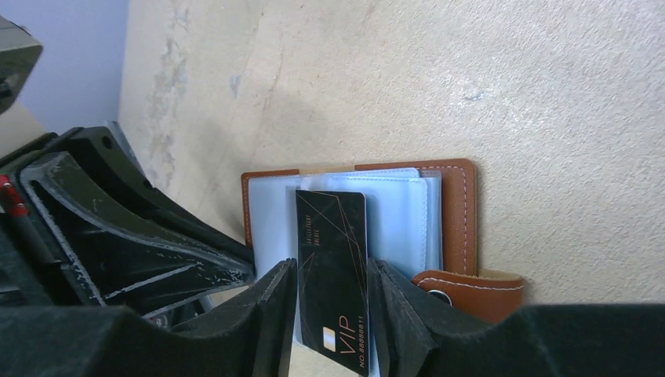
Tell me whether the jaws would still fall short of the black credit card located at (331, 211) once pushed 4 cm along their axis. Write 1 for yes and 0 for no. 0
